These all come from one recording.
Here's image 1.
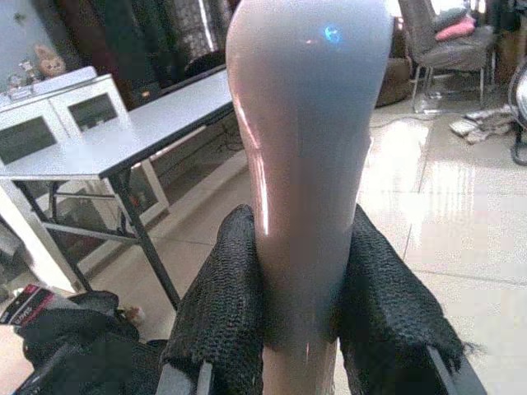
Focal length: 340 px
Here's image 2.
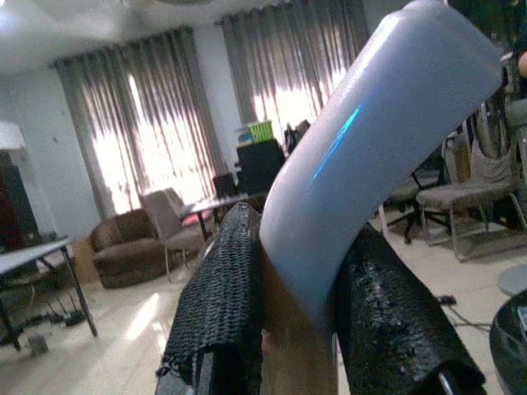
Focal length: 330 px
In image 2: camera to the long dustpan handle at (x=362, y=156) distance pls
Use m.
approximately 0.068 m
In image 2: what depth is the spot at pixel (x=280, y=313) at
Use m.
approximately 0.077 m
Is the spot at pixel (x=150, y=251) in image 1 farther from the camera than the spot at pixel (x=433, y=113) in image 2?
yes
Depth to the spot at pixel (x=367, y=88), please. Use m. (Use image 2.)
approximately 0.068 m
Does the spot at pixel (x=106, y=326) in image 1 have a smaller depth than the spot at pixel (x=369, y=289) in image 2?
no
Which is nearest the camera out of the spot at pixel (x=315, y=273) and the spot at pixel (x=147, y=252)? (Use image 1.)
the spot at pixel (x=315, y=273)
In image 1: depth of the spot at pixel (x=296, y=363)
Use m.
approximately 0.078 m
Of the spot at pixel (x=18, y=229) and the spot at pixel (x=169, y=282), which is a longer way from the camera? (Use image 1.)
the spot at pixel (x=18, y=229)
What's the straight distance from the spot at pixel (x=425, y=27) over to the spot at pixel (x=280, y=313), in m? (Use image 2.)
approximately 0.068 m
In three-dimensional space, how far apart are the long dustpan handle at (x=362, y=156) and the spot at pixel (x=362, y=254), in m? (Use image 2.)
approximately 0.021 m
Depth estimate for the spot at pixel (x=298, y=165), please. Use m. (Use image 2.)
approximately 0.074 m
